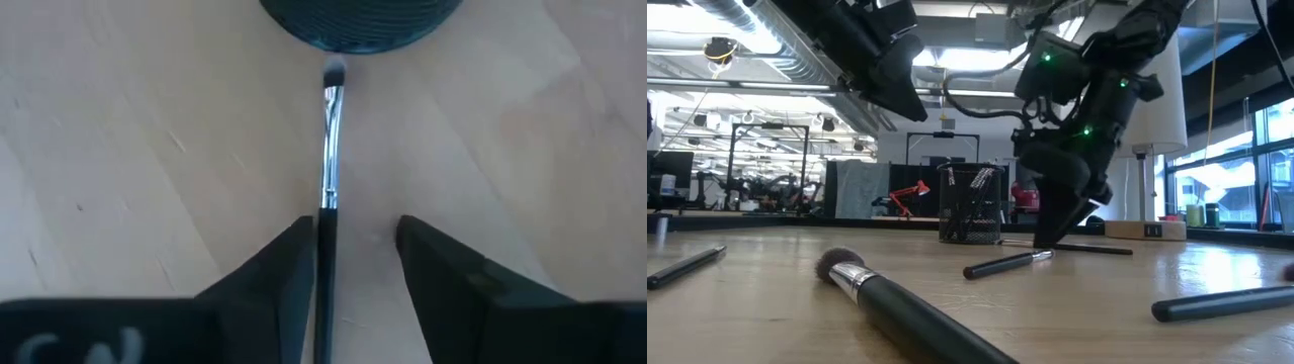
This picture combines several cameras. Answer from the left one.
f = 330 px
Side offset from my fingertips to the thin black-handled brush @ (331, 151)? 8 mm to the left or so.
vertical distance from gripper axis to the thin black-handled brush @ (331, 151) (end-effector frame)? About 27 mm up.
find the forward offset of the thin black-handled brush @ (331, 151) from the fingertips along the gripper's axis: 7 mm from the fingertips.
